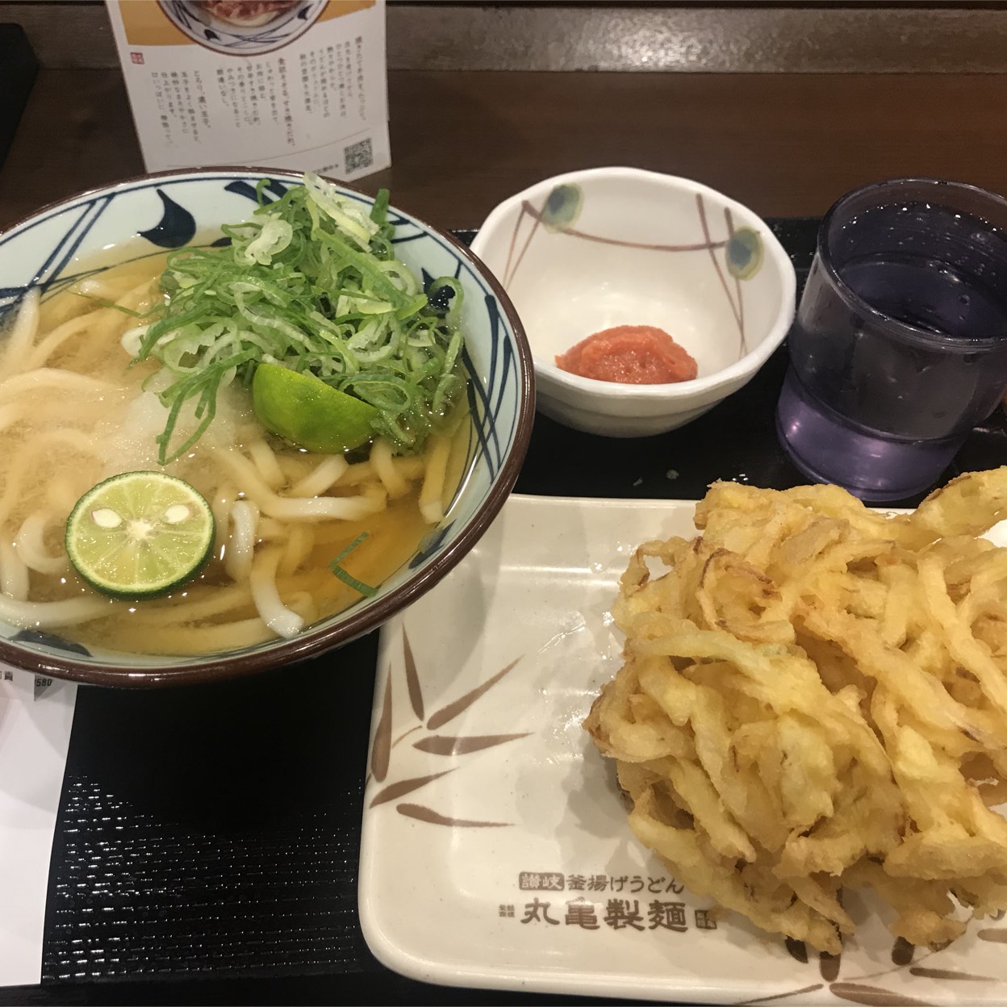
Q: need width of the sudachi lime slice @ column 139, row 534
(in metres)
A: approximately 0.039 metres
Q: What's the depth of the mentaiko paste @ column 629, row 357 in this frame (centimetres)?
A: approximately 39.1 centimetres
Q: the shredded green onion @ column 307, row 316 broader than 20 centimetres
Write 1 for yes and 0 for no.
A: 0
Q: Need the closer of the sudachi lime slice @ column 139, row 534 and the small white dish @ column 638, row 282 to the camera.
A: the sudachi lime slice
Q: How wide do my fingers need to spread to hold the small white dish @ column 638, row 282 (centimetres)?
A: approximately 11.4 centimetres
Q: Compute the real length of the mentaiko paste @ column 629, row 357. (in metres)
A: approximately 0.046 metres
